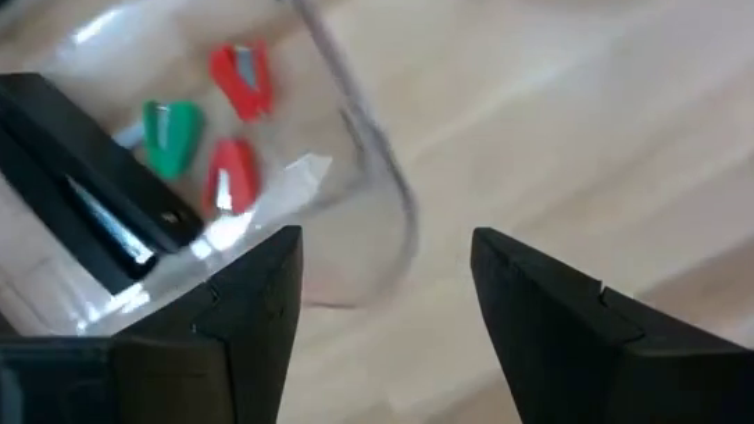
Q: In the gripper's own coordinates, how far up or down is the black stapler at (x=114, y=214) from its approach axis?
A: down 4.0 cm
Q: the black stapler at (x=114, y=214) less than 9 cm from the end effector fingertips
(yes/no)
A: no
